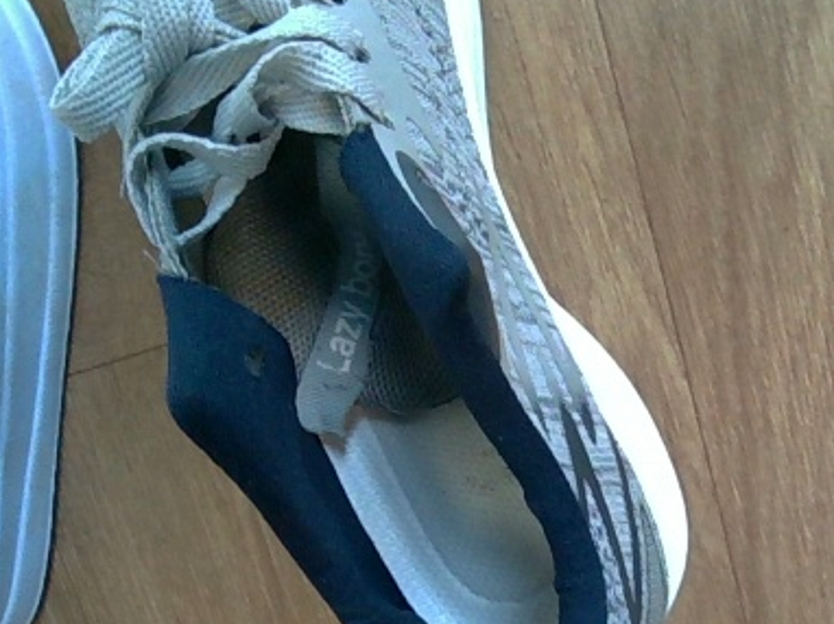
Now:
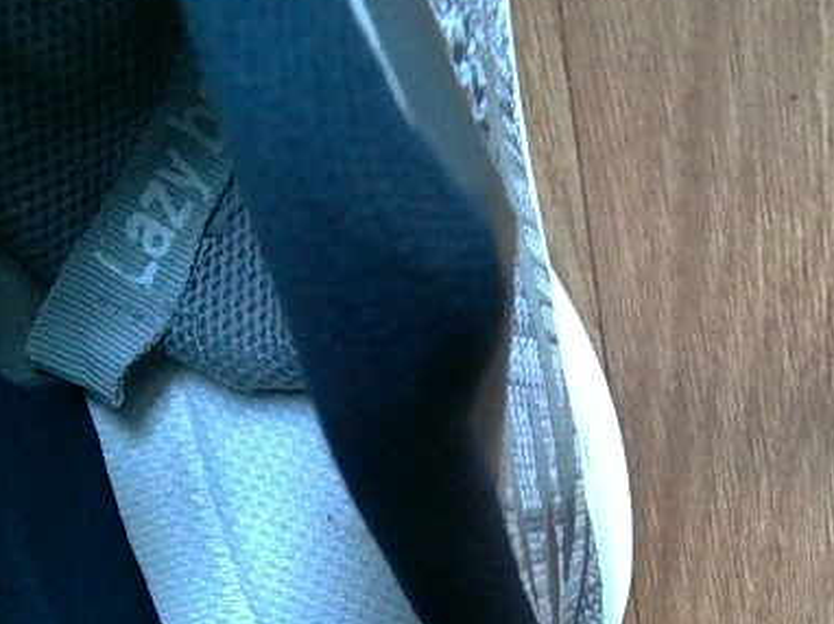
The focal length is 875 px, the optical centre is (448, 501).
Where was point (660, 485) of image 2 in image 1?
[738, 477]
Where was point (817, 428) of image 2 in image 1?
[833, 419]
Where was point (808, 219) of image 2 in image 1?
[806, 294]
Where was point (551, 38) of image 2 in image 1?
[639, 212]
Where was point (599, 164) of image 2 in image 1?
[676, 279]
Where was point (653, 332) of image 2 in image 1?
[722, 376]
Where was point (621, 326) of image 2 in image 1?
[700, 375]
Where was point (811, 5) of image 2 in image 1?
[788, 181]
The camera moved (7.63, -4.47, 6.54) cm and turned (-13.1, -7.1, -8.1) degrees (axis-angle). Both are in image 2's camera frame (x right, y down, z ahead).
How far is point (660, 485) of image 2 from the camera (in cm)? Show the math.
Same point in image 1: (738, 477)
Lens distortion: small
Corrected for the turn = (738, 477) rotated by (13.1, 7.1, 8.1) degrees = (890, 319)
Parallax in x = 890 - 660 = 230 px
Pixels from centre = 890 - 448 = 442 px
Depth = (focal length * move right - pixels from centre * move ahead) / parallax = (875 * 7.63 - 442 * 6.54) / 230 = (6676.25 - 2890.68) / 230 = 3785.57 / 230 = 16.5 cm
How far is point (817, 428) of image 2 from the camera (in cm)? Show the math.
Same point in image 1: (833, 419)
Lens distortion: small
Corrected for the turn = (833, 419) rotated by (13.1, 7.1, 8.1) degrees = (1015, 268)
Parallax in x = 1015 - 817 = 198 px
Pixels from centre = 1015 - 448 = 567 px
Depth = (focal length * move right - pixels from centre * move ahead) / parallax = (875 * 7.63 - 567 * 6.54) / 198 = (6676.25 - 3708.18) / 198 = 2968.07 / 198 = 15.0 cm
